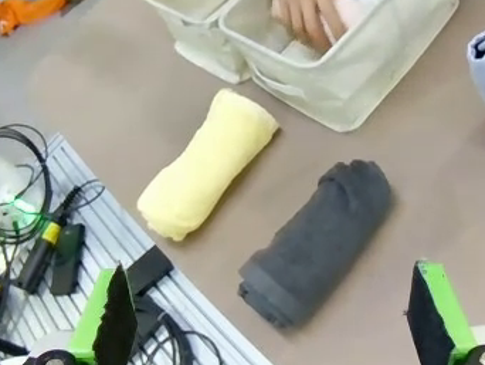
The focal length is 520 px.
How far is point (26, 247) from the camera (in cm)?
100.5
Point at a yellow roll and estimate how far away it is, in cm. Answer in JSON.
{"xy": [207, 162], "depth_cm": 66.9}
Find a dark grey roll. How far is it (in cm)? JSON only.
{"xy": [316, 242], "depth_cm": 53.6}
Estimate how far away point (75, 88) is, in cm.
103.8
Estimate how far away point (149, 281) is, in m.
0.84
